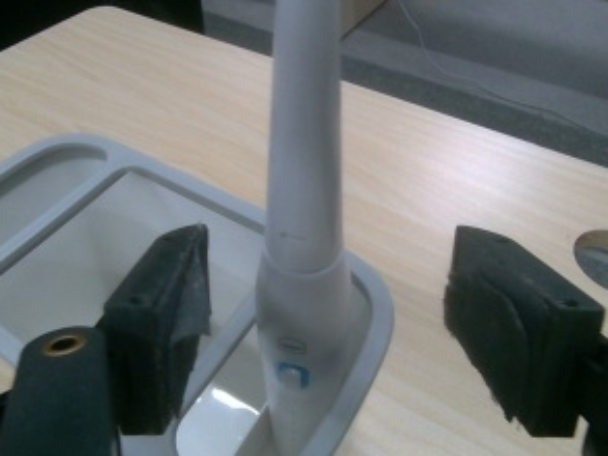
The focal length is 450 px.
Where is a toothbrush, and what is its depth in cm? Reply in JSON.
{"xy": [301, 289], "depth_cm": 9.1}
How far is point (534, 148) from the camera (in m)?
0.34
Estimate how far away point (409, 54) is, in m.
1.70
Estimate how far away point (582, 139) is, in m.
1.38
